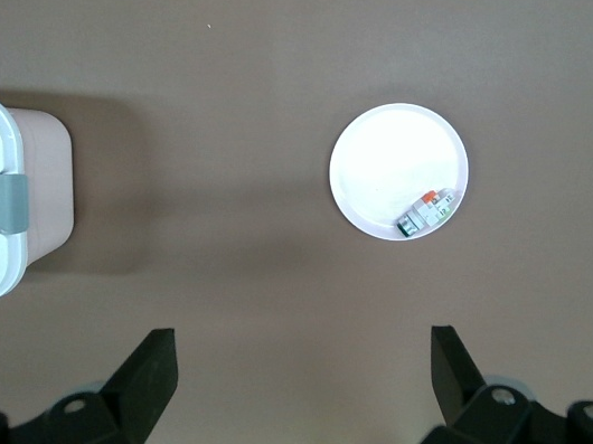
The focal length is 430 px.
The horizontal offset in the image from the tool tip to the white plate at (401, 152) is 10.7 cm to the right.
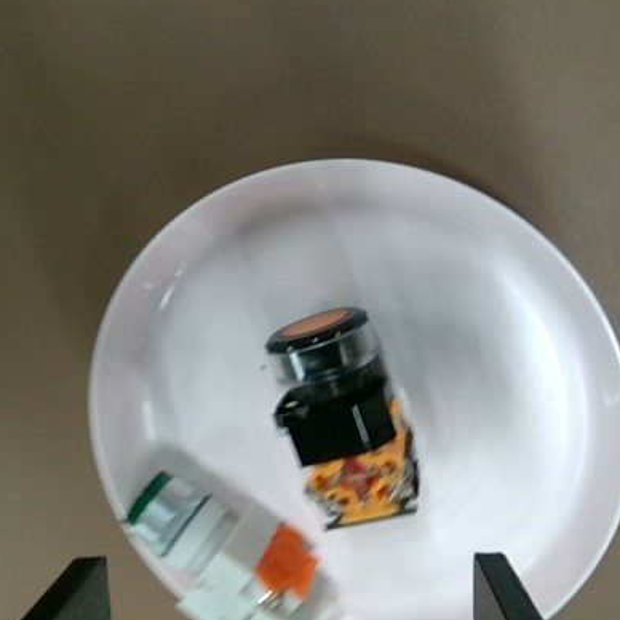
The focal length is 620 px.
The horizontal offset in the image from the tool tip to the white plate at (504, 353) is 6.8 cm to the right.
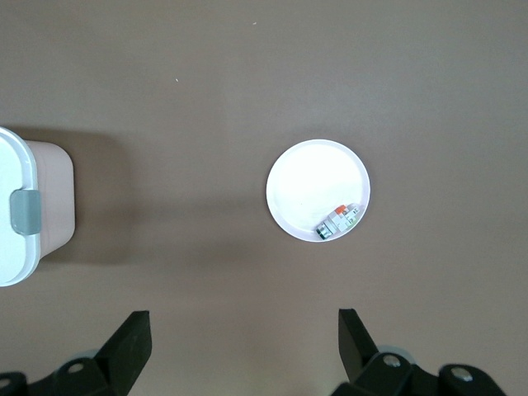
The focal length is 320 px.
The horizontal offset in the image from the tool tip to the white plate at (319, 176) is 11.2 cm to the right.
